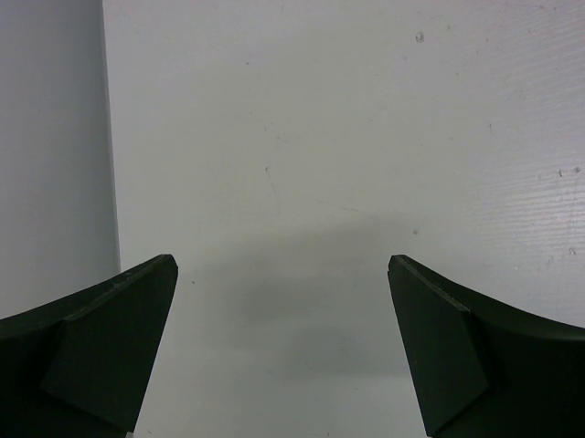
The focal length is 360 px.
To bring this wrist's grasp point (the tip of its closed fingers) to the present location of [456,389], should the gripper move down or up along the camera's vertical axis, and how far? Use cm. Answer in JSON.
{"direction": "down", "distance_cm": 2.6}

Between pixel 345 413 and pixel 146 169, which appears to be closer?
pixel 345 413

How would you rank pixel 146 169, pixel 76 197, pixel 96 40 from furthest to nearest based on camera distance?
1. pixel 96 40
2. pixel 76 197
3. pixel 146 169

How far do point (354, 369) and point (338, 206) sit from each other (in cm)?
11.5

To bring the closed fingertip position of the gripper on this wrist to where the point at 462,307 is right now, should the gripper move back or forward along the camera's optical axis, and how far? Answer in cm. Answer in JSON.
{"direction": "back", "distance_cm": 6.4}

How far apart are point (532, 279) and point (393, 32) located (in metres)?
0.184

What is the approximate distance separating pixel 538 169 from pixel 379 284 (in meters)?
0.117

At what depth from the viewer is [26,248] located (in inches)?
14.69

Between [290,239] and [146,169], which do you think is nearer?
[290,239]

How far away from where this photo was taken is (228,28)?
0.306 metres

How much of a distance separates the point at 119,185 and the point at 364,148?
0.255 meters

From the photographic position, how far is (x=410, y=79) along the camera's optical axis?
0.776 feet

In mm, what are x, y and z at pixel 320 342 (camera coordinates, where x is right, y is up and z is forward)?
(18, -90, 255)

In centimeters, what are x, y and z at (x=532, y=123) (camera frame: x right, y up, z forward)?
(13.9, 5.6, 20.4)

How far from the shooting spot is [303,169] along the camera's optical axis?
0.268 meters

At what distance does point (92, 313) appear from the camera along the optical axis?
3.48 inches

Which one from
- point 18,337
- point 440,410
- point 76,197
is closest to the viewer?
point 18,337

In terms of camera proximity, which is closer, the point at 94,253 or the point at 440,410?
the point at 440,410

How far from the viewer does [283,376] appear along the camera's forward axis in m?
0.266

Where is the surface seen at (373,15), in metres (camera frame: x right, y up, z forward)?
(0.056, 0.145, 0.250)

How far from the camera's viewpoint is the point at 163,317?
13.4 cm

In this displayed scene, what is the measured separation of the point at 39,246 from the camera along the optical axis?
386 mm

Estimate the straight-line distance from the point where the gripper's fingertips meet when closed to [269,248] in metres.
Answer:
0.129

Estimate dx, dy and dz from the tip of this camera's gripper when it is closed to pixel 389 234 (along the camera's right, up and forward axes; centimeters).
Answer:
(7.0, 0.6, 8.8)

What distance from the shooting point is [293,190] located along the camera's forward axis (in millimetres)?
271

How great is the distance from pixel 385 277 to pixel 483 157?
0.098m

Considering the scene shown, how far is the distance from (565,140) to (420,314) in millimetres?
160
